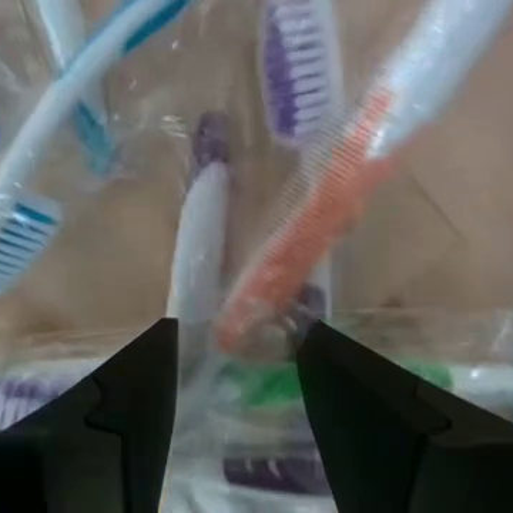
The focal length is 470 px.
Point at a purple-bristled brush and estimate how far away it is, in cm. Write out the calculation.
Position in the image: (301, 69)
Opposite edges: (262, 75), (341, 66)
Size in the image = √((341 - 262)² + (75 - 66)²) = 80 px
True size ≈ 1.5 cm
Distance = focal length × true size / size in the image = 470 × 1.5 / 80 = 8.8 cm
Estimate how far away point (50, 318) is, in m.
0.13
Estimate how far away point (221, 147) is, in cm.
10.4
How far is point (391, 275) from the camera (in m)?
0.11
